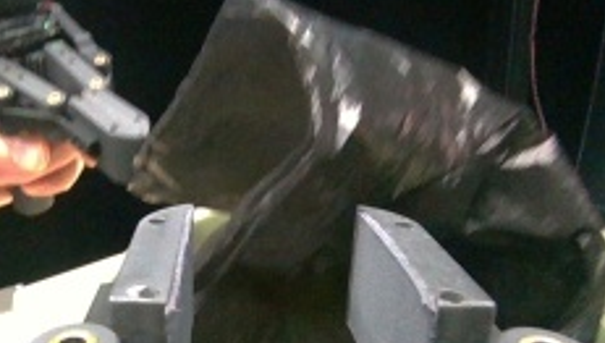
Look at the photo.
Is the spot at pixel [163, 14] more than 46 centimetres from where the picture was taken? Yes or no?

yes

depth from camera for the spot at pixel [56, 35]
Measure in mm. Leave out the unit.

268

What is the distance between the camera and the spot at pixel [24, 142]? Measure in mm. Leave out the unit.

242

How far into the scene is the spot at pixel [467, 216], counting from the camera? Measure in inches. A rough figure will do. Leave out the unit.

5

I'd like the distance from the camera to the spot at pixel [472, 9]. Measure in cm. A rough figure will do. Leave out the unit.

156

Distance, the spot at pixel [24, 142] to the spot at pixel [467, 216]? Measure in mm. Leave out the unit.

196

